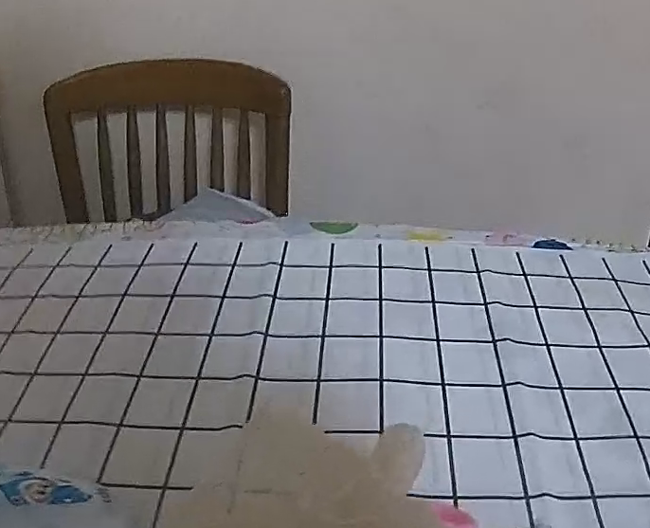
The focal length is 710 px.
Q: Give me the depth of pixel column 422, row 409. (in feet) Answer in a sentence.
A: The camera sees pixel column 422, row 409 at a depth of 1.3ft.
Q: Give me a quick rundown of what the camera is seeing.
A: A white surface covered with a black grid pattern fills the lower part of the view, with a blurry beige fuzzy-looking thing at the bottom edge. Behind it are a brown slat-back chair and a plain pale wall.
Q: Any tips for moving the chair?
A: Grip it firmly by the top rail of the backrest and pull it back slowly so it doesn't drag the cloth.
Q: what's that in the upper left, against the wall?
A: It's a brown wooden chair with a slatted back.
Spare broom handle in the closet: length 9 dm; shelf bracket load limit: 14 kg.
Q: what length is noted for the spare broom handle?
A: The spare broom handle is noted as 9 dm long.
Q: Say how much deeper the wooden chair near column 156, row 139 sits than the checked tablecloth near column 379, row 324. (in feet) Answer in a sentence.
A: The depth gap between the checked tablecloth near column 379, row 324 and the farther wooden chair near column 156, row 139 is 2.4ft.
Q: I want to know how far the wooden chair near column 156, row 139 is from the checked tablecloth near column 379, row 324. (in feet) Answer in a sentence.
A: distance from the wooden chair near column 156, row 139 to the checked tablecloth near column 379, row 324 is roughly 2.8ft
